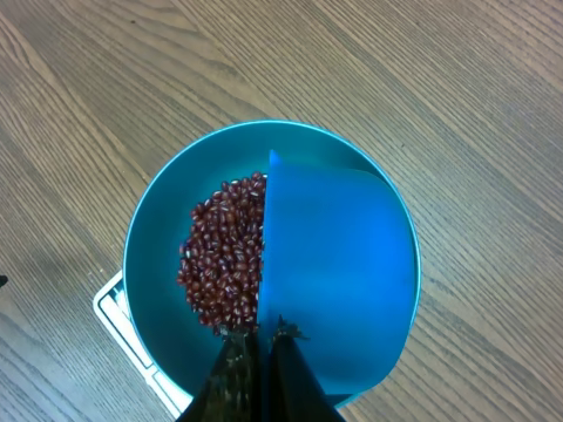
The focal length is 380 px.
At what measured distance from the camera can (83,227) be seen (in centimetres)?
32.7

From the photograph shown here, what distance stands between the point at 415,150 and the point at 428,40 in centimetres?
9.7

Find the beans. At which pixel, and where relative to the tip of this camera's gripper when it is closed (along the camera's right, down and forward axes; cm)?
[226,253], offset (-3.5, -0.5, 16.9)

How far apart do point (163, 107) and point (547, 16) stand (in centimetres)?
33.5

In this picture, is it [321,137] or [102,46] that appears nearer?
[321,137]

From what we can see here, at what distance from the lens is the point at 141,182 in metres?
0.328

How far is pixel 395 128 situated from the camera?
0.319m

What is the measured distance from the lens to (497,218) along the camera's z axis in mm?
307

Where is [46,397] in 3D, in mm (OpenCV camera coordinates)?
(-200, 159, 315)

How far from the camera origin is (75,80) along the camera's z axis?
34.2 cm

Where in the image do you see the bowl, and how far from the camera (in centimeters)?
(137, 258), 22.8 centimeters

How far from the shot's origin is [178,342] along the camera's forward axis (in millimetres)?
237

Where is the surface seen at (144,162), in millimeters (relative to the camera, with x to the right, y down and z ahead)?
(-120, -43, 330)

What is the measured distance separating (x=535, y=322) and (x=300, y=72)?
27.6 centimetres

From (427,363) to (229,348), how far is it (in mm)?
267

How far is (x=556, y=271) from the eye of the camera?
0.983 ft

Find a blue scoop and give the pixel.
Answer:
(338, 270)

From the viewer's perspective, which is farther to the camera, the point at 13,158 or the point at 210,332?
the point at 13,158

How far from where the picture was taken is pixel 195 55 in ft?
1.107

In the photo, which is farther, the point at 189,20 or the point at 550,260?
the point at 189,20
